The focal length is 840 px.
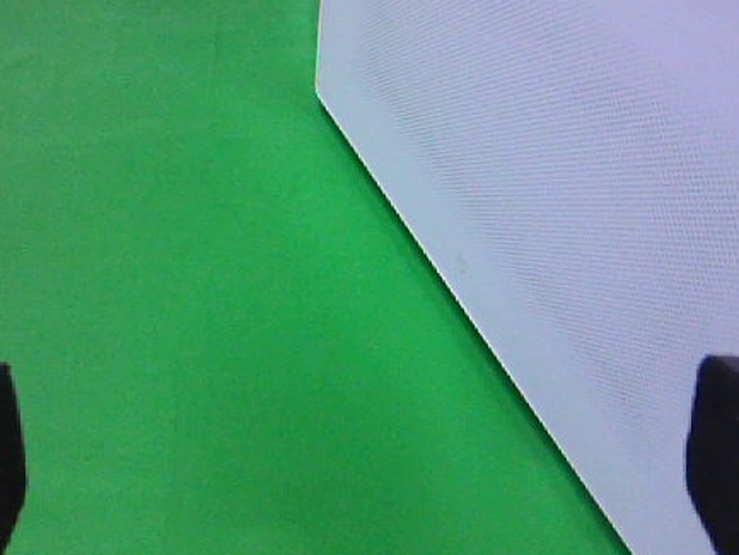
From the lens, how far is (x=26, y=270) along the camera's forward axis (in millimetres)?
416

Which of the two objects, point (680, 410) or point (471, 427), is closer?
point (680, 410)

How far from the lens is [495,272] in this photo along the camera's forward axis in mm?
374

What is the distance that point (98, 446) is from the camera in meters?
0.36

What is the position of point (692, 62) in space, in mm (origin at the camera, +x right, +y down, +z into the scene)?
(91, -61, 236)

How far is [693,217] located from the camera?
0.26 metres

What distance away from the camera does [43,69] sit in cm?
51.3

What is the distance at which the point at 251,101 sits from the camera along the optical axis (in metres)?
0.51

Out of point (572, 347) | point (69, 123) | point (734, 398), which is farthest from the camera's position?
point (69, 123)

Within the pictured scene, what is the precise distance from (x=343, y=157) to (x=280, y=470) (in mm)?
191

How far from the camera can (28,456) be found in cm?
35.7

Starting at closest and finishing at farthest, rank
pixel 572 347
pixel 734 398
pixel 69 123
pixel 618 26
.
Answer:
pixel 734 398 < pixel 618 26 < pixel 572 347 < pixel 69 123

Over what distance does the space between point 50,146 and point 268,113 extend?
0.12m

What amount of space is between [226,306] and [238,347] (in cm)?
2.5

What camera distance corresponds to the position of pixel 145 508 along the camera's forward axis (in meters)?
0.35

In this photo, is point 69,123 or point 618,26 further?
point 69,123

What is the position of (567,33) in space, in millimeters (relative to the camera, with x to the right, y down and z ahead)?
(66, -82, 278)

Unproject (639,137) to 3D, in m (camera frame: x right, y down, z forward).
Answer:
(0.085, -0.044, 0.264)

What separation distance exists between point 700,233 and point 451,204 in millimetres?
149

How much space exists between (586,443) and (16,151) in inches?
13.28

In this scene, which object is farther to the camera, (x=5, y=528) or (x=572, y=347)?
(x=572, y=347)

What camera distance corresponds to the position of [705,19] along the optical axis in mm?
227

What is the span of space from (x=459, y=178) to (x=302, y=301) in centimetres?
10.1
